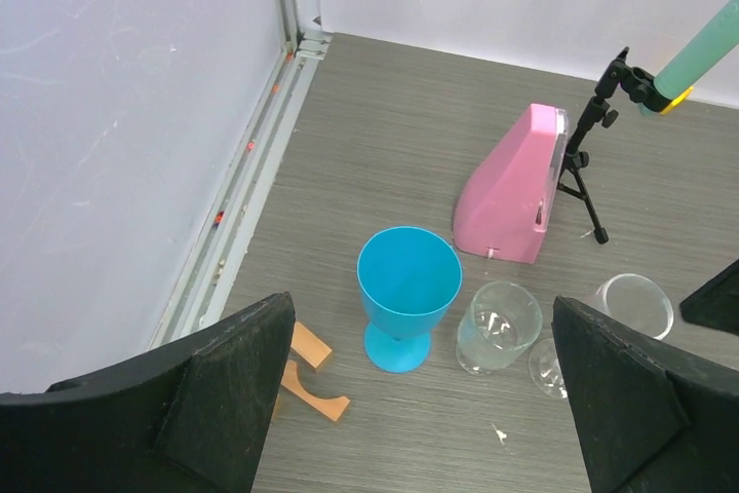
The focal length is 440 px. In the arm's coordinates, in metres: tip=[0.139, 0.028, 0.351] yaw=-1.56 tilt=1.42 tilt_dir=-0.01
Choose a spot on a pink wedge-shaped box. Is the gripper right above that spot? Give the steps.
Pink wedge-shaped box: pixel (507, 197)
Spot straight below the gripper: (386, 444)
Error right in the picture: about 0.117 m
Error up in the picture: about 0.235 m
Picture right, in the arm's axes = (cos(yaw), sin(yaw)) = (cos(-1.56), sin(-1.56)) = (0.011, -1.000)
Picture up, in the arm's axes = (-sin(yaw), cos(yaw)) = (1.000, 0.011)
Move = error right * picture right + error up * picture up = 0.117 * (0.011, -1.000) + 0.235 * (1.000, 0.011) = (0.236, -0.114) m
Target = tip + move = (0.139, 0.028) + (0.236, -0.114) = (0.375, -0.086) m
Distance to move = sqrt(0.236^2 + (-0.114)^2) = 0.262 m
Lined up (within 0.02 m)? 0.262 >= 0.02, so no
